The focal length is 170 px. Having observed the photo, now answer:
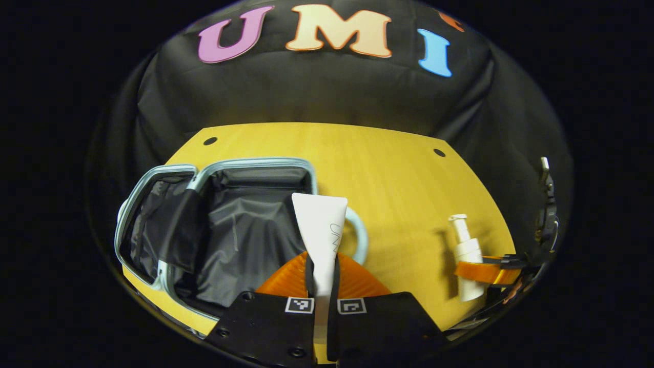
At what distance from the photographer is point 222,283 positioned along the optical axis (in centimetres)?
17.1

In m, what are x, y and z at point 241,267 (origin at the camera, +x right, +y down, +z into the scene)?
(-0.132, 0.146, 0.198)

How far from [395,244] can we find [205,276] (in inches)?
13.26

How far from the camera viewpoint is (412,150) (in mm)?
491

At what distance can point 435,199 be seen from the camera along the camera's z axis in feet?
1.113

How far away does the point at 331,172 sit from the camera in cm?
38.5

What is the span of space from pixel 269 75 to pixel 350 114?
333mm

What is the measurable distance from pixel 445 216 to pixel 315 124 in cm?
53.5

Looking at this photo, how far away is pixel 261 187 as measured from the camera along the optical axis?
0.969ft

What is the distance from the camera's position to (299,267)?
10.7cm

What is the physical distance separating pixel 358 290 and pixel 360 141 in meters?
0.493

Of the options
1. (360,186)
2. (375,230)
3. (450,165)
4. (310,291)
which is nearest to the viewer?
(310,291)

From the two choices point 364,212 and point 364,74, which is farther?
point 364,74

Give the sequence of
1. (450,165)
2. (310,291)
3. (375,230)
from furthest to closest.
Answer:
(450,165)
(375,230)
(310,291)

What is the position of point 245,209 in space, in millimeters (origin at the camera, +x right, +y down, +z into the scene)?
(-148, 52, 269)

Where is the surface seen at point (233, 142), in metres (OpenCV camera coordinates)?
(-0.309, -0.158, 0.465)

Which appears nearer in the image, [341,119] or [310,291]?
[310,291]

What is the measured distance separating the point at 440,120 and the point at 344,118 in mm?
425

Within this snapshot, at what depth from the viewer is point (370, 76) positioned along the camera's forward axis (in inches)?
16.60

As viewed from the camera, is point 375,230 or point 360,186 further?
point 360,186

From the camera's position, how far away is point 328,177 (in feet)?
1.221

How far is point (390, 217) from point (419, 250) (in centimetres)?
9.5

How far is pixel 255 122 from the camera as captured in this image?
1.818 ft
